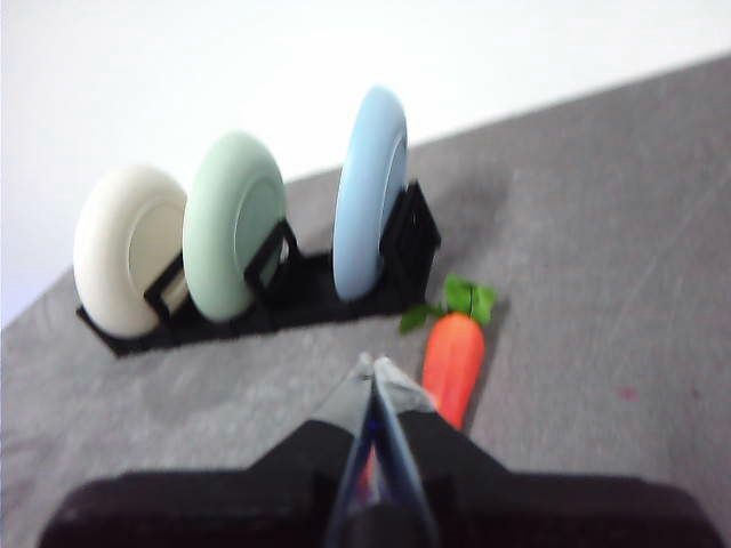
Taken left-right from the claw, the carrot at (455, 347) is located 5.9 centimeters to the right.
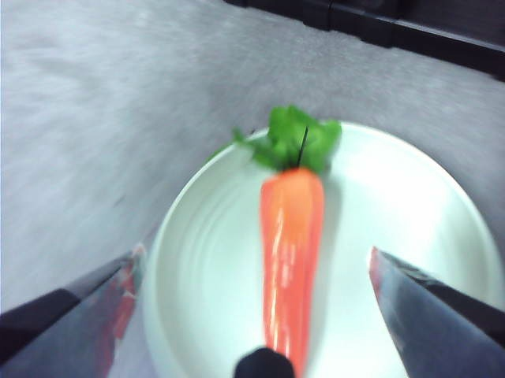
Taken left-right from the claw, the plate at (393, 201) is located 8.5 centimeters to the right.
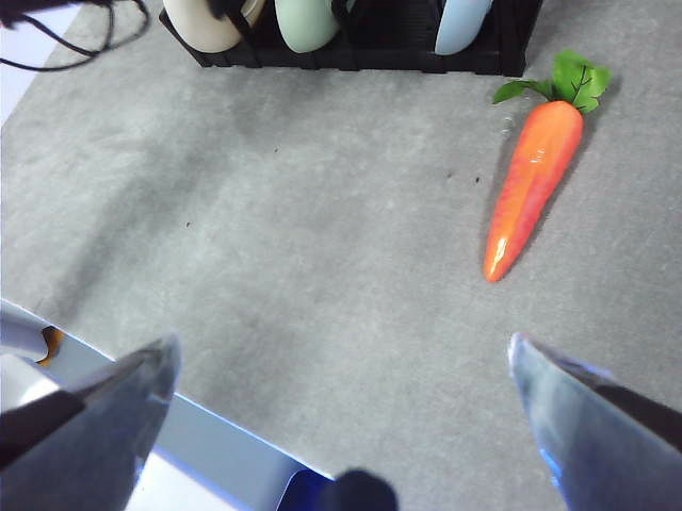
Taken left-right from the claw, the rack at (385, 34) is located 3.7 centimeters to the right.
